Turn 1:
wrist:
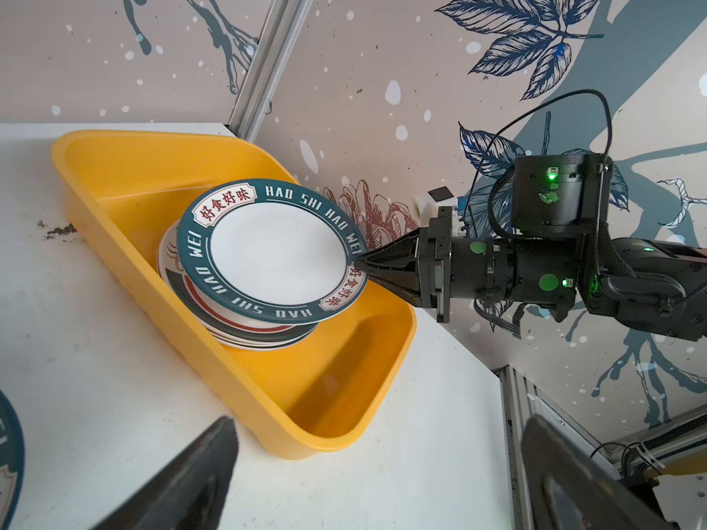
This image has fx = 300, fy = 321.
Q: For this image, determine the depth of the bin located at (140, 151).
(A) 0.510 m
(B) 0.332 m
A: B
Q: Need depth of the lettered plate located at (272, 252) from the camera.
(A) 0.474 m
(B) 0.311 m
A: B
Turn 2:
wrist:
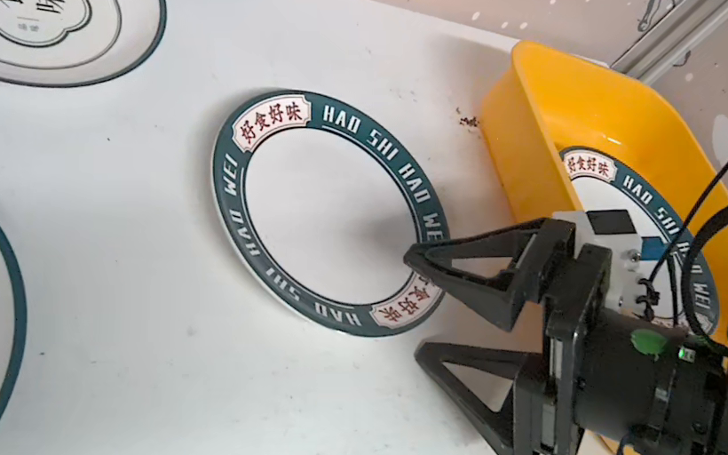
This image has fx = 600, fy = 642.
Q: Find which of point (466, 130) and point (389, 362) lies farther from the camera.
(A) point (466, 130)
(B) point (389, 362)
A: A
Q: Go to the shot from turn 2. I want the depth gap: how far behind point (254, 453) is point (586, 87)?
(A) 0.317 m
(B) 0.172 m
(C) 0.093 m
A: A
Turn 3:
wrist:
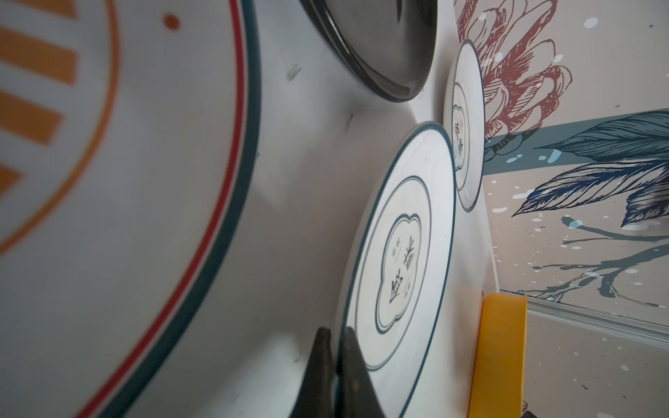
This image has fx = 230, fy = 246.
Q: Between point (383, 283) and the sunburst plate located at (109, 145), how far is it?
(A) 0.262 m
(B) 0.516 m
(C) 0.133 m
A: C
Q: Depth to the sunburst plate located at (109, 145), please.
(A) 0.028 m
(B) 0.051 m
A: B
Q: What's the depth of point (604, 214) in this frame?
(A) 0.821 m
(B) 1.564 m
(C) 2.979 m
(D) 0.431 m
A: D
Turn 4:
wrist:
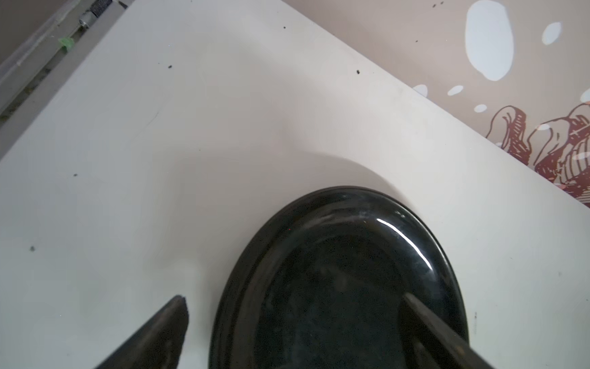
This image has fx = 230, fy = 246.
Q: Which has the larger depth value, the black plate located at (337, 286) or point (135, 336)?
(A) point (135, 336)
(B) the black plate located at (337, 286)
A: B
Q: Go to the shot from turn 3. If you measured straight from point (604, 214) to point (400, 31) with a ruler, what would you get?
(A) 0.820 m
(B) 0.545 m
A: B
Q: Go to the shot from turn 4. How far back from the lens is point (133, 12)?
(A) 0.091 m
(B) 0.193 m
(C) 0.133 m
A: C
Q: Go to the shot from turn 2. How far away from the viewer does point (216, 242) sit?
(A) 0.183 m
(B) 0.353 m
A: B
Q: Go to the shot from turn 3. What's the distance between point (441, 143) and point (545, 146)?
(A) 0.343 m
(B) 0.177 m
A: A
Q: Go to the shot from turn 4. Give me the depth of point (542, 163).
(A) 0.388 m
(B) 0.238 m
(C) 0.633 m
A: B
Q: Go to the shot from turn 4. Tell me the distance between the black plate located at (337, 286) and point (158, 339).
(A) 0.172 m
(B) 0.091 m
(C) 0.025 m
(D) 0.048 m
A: B
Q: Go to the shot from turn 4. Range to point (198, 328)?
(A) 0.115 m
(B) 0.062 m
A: A
